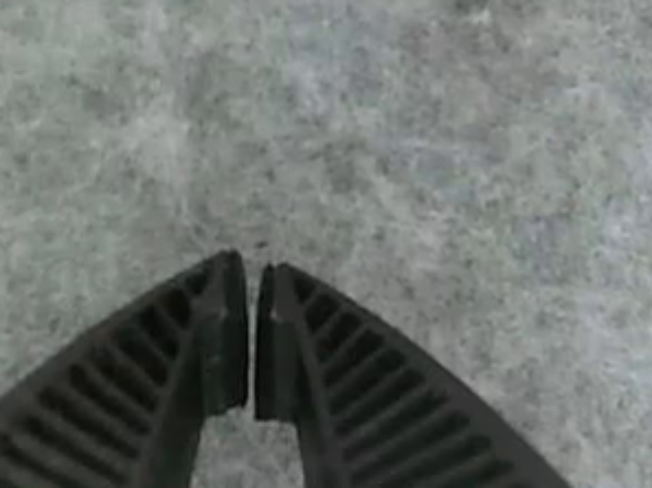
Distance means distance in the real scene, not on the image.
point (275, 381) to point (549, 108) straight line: 6 centimeters
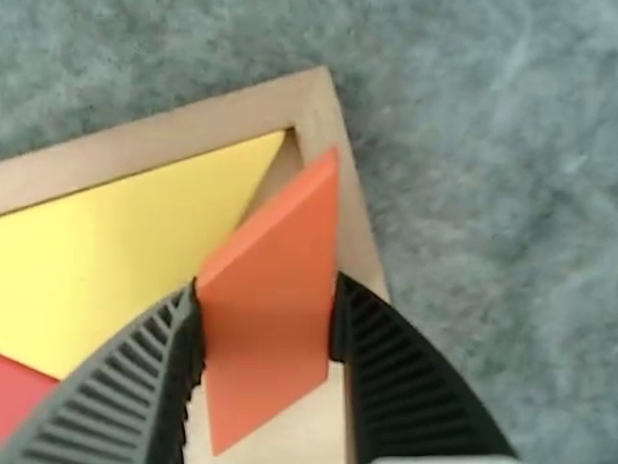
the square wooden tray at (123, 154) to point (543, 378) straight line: 12 centimeters
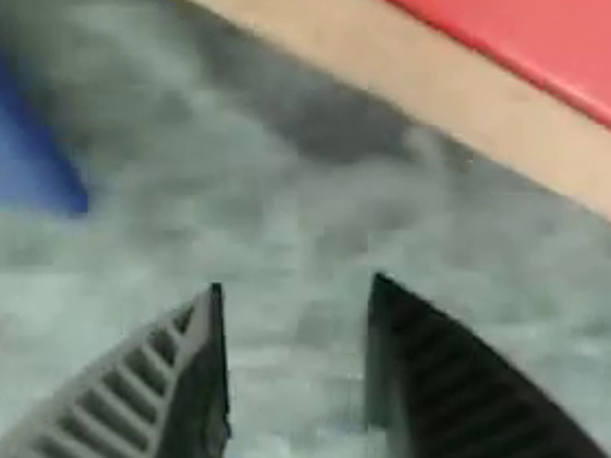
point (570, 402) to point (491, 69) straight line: 6 centimeters
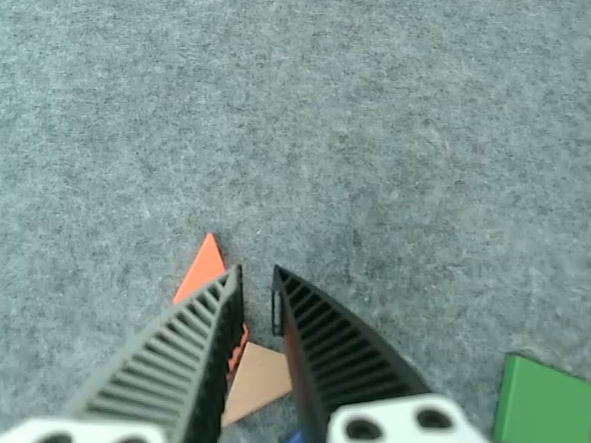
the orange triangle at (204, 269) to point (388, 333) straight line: 8 centimeters
